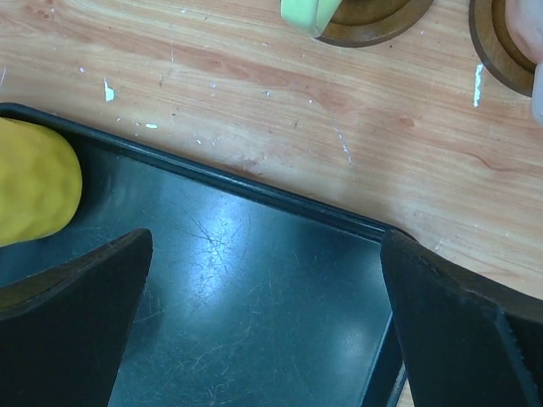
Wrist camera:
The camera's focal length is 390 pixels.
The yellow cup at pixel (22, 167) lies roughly 0.176 m from the fingertips.
